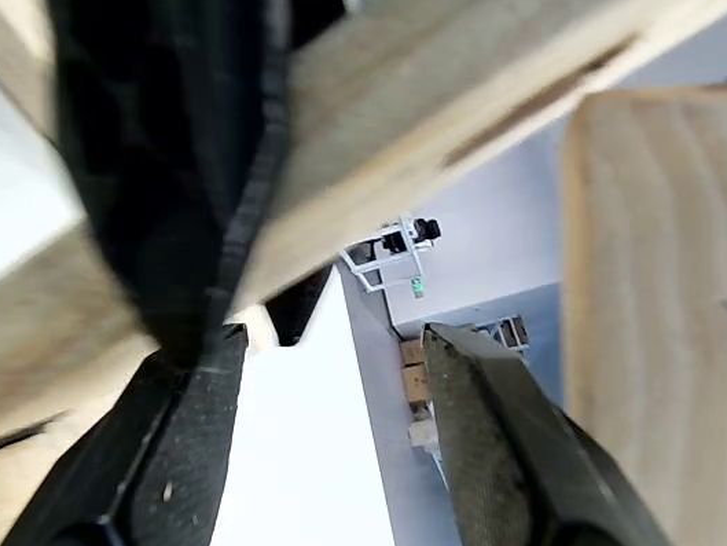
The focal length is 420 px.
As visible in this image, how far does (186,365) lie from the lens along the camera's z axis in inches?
2.70

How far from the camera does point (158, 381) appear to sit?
6.6cm

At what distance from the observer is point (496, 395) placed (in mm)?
65

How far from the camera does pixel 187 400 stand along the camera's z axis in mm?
64
